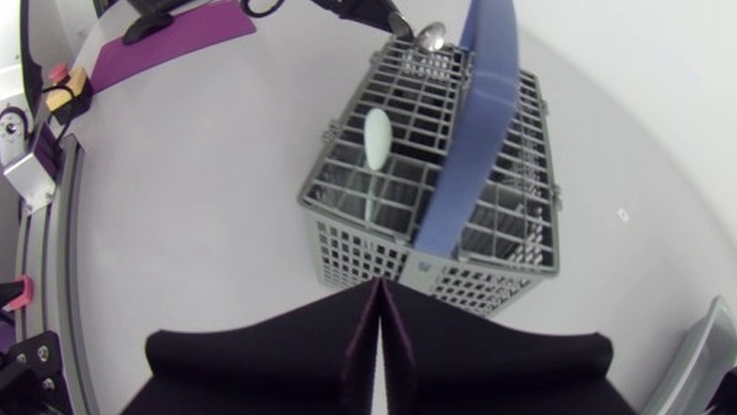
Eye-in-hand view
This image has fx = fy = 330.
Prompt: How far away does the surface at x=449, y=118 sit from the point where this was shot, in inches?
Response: 8.7

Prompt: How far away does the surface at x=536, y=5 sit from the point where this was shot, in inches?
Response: 22.6

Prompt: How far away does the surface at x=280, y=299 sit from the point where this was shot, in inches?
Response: 10.2

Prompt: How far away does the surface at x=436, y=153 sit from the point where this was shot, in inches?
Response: 7.9

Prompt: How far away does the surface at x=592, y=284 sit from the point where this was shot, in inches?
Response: 11.1

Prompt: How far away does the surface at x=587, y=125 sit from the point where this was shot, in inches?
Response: 17.3

